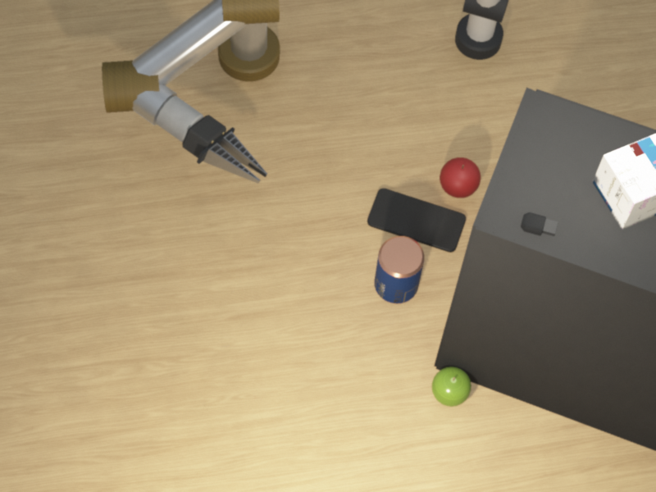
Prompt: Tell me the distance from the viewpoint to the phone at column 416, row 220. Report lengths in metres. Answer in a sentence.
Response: From where the picture was taken, the phone at column 416, row 220 is about 2.42 m away.

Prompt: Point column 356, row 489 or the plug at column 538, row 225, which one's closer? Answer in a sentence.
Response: Out of the plug at column 538, row 225 and point column 356, row 489, closest to the camera is the plug at column 538, row 225.

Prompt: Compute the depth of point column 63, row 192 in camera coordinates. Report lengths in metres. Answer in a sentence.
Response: The depth of point column 63, row 192 is 2.43 m.

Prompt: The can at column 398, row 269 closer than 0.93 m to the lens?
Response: No

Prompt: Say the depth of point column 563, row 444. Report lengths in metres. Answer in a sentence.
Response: The picture puts point column 563, row 444 at a depth of 2.26 m.

